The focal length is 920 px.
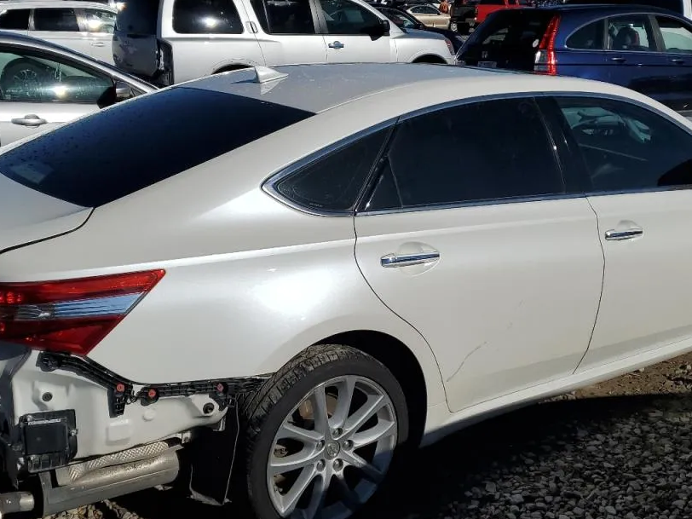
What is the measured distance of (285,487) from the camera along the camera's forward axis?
10.8 feet

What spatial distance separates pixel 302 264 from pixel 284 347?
27 centimetres

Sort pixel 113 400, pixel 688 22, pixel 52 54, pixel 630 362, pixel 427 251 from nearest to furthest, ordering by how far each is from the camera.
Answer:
pixel 113 400 < pixel 427 251 < pixel 630 362 < pixel 52 54 < pixel 688 22

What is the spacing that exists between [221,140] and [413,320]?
36.8 inches

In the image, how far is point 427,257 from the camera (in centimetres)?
326

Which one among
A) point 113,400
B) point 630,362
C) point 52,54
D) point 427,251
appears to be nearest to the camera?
point 113,400

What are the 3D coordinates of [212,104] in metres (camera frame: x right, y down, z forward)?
(-0.53, -0.62, 3.68)

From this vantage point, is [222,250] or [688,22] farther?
[688,22]

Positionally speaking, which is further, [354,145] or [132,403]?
[354,145]

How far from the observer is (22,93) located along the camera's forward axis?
6820 mm

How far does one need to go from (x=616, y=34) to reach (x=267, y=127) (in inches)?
331

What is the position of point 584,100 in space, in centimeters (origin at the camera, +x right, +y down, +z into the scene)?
(105, -70, 404)

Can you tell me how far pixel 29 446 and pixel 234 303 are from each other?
72cm

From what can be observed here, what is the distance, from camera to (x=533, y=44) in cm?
1017

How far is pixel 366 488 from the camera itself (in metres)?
3.35

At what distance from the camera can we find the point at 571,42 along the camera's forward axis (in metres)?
10.2

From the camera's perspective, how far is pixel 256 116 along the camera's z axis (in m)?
3.42

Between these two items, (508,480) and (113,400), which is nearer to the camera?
(113,400)

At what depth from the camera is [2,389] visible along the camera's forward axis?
2.68 m

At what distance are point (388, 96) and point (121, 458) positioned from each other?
1.63 metres

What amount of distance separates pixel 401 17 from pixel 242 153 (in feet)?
73.5

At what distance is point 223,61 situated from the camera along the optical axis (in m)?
12.2

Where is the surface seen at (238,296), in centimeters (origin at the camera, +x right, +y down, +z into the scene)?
(-33, 11, 286)
